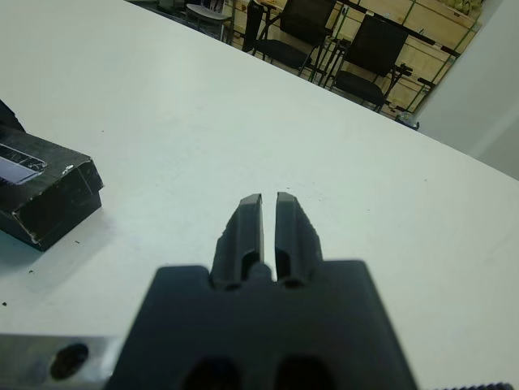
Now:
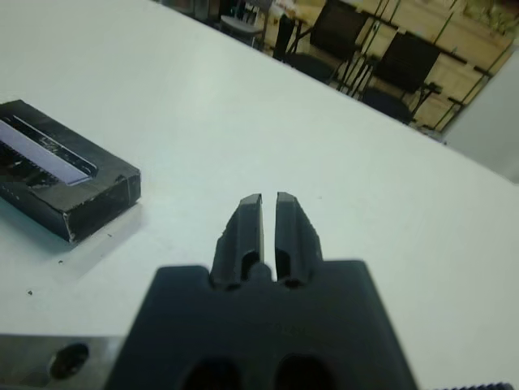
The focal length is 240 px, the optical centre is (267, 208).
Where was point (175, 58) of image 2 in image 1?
[136, 54]
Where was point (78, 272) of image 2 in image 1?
[49, 281]
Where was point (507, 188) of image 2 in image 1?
[470, 164]
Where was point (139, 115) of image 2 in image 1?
[100, 118]
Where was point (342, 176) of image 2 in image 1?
[311, 165]
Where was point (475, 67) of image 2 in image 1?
[442, 47]
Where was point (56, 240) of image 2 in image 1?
[22, 249]
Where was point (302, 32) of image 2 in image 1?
[271, 18]
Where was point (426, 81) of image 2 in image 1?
[397, 63]
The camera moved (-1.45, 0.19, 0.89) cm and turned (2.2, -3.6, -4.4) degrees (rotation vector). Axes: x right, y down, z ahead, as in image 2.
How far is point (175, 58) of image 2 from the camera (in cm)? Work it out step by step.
Match in image 1: (136, 54)
Lens distortion: small
Corrected for the turn = (136, 54) rotated by (-2.2, 3.6, 4.4) degrees = (169, 63)
Shift in x = 169 - 175 = -6 px, too small to triangulate
Depth ~ 38.9 cm
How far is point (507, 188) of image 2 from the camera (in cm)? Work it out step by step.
Match in image 1: (470, 164)
Lens distortion: small
Corrected for the turn = (470, 164) rotated by (-2.2, 3.6, 4.4) degrees = (499, 188)
Shift in x = 499 - 507 = -8 px, too small to triangulate
Depth ~ 50.7 cm
